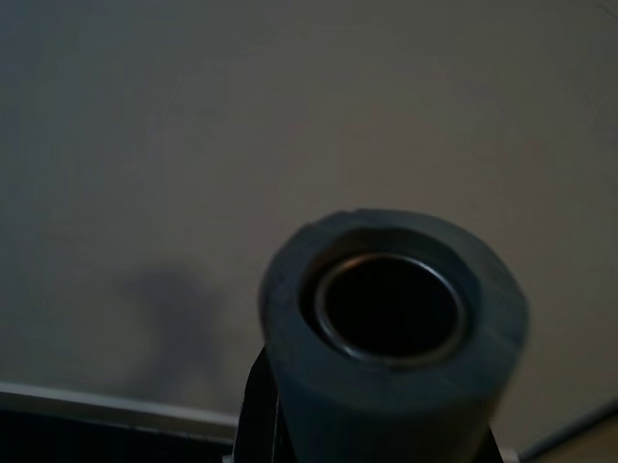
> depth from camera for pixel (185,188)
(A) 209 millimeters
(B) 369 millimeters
(B) 369 millimeters
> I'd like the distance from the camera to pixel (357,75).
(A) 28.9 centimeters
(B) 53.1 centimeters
(A) 28.9 centimeters
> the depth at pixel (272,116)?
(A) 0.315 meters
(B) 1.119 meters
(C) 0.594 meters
(A) 0.315 meters
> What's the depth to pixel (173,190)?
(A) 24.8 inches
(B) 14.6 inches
(B) 14.6 inches
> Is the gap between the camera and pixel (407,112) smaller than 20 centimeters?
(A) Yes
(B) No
(B) No
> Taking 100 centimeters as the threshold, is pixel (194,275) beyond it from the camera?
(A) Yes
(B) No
(B) No
